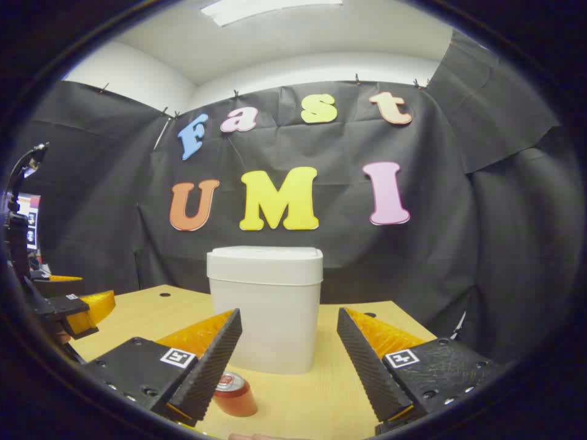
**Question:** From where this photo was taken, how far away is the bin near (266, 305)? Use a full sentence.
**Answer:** Relative to the camera, the bin near (266, 305) sits at a depth of 10.8 inches.

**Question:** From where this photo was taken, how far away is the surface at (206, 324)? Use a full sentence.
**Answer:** Relative to the camera, the surface at (206, 324) sits at a depth of 4.3 inches.

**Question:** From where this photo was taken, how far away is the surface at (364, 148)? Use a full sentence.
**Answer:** Relative to the camera, the surface at (364, 148) sits at a depth of 31.4 inches.

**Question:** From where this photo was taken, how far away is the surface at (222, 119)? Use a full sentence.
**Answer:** Relative to the camera, the surface at (222, 119) sits at a depth of 40.2 inches.

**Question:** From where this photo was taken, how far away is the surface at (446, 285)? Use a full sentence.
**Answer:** Relative to the camera, the surface at (446, 285) sits at a depth of 23.4 inches.

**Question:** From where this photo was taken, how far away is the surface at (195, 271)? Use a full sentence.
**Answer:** Relative to the camera, the surface at (195, 271) sits at a depth of 34.2 inches.

